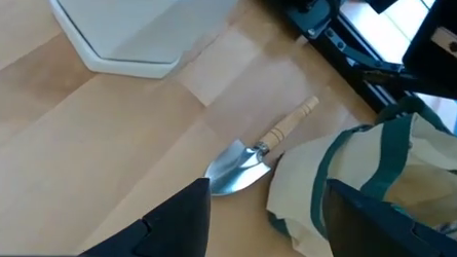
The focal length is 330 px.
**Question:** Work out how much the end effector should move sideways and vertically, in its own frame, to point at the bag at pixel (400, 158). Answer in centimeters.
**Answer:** 9.9 centimetres right, 3.4 centimetres down

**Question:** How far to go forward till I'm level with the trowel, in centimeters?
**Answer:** Around 20.1 centimetres

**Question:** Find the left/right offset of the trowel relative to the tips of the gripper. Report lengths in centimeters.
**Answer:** 0.8 centimetres left

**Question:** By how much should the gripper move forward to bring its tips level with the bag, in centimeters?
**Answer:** Around 10.5 centimetres

